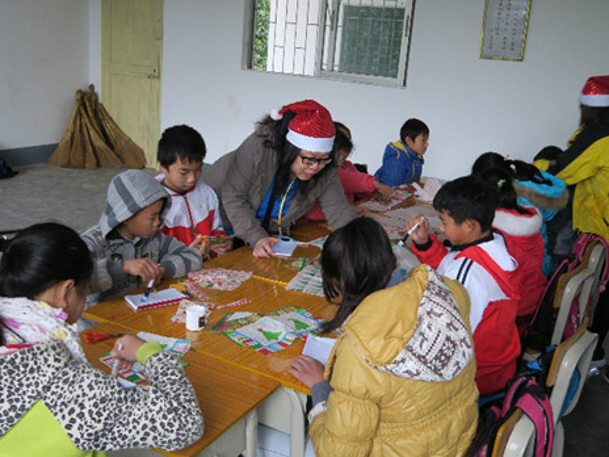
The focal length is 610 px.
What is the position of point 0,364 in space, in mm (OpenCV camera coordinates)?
(-560, 250, 1128)

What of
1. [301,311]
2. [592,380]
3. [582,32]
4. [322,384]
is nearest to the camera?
[322,384]

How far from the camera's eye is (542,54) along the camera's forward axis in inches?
204

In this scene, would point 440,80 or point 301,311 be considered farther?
point 440,80

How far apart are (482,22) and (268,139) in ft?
11.2

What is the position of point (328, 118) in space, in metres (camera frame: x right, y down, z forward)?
(0.11, -0.50, 2.77)

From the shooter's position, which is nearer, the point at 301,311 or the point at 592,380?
the point at 301,311

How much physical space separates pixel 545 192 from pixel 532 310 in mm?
679

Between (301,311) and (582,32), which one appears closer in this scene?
(301,311)

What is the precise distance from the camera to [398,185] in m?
4.38

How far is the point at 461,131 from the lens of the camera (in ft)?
18.5

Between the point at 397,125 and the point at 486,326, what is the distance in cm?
423

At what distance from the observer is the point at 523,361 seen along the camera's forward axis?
7.97ft

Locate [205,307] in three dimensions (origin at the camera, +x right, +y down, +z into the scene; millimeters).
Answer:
(-322, 258, 1980)

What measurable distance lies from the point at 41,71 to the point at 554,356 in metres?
7.19

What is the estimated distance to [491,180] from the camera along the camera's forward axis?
2.47m

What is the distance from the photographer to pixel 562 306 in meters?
2.19

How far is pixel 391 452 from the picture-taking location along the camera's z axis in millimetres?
1419

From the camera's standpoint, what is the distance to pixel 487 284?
1.94 meters

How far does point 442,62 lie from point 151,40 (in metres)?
3.65

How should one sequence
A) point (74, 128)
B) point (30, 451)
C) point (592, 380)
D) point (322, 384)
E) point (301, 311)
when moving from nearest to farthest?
point (30, 451), point (322, 384), point (301, 311), point (592, 380), point (74, 128)

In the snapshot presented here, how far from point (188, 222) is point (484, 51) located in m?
3.75

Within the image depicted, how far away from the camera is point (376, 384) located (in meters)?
1.35
